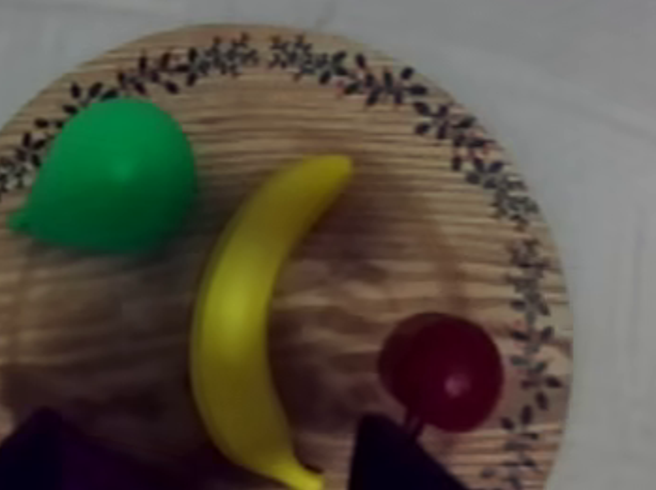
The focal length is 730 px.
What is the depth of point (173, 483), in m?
0.32
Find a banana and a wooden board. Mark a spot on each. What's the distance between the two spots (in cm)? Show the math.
Banana: at (243, 310), depth: about 29.6 cm
Wooden board: at (437, 158), depth: about 32.1 cm
Difference across the image: about 11.3 cm
Depth difference = 32.1 - 29.6 = 2.5 cm
Straight-line distance = sqrt(difference across the image^2 + depth difference^2) = sqrt(11.3^2 + 2.5^2) = 11.6 cm
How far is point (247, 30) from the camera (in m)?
0.33
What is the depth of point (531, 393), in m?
0.31
